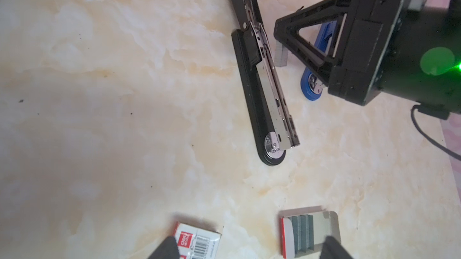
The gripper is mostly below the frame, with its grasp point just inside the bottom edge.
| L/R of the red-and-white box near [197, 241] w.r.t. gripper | left |
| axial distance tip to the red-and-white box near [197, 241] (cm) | 6 |
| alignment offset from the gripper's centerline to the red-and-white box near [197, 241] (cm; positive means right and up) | (-4, -7) |
